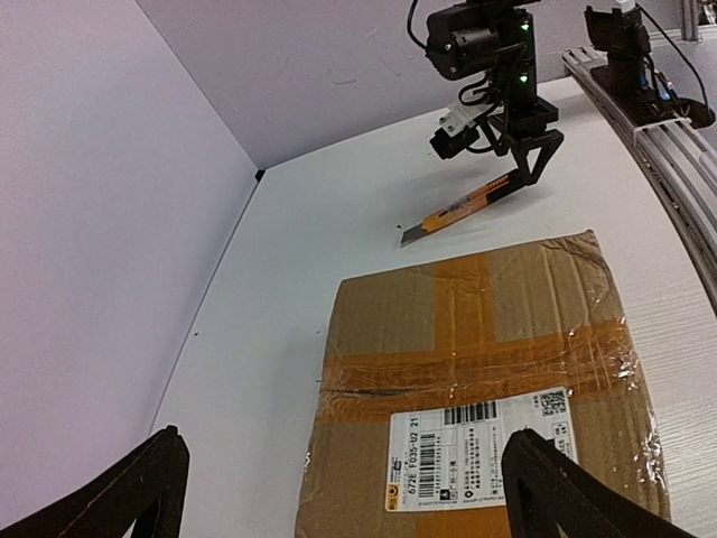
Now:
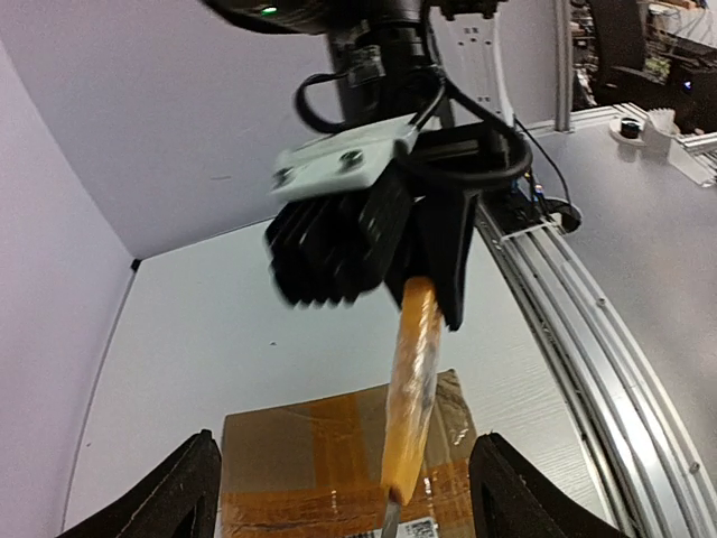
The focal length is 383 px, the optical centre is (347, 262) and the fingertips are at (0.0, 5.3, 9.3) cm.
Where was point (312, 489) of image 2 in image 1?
[428, 351]
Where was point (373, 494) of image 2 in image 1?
[498, 358]
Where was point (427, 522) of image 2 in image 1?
[559, 393]
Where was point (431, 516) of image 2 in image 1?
[564, 386]
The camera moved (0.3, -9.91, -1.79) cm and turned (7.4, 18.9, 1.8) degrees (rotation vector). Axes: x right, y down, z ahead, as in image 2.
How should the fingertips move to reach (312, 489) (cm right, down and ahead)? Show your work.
Match in image 1: (428, 351)
Lens distortion: too large to triangulate
Depth ≈ 30.7 cm
Right of the camera ≈ -3.3 cm
Down from the camera ≈ 20.7 cm
From the fingertips = (right, down, depth) − fingertips = (-3.3, 20.7, 30.7) − (0.0, 5.3, 9.3) = (-3.3, 15.4, 21.4) cm
If I closed now, would that point be between the fingertips? no
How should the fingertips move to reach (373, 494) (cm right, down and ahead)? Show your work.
Match in image 1: (498, 358)
Lens distortion: too large to triangulate
Depth ≈ 29.3 cm
Right of the camera ≈ 2.3 cm
Down from the camera ≈ 20.3 cm
From the fingertips = (right, down, depth) − fingertips = (2.3, 20.3, 29.3) − (0.0, 5.3, 9.3) = (2.3, 15.0, 20.0) cm
If I closed now, would that point be between the fingertips? no
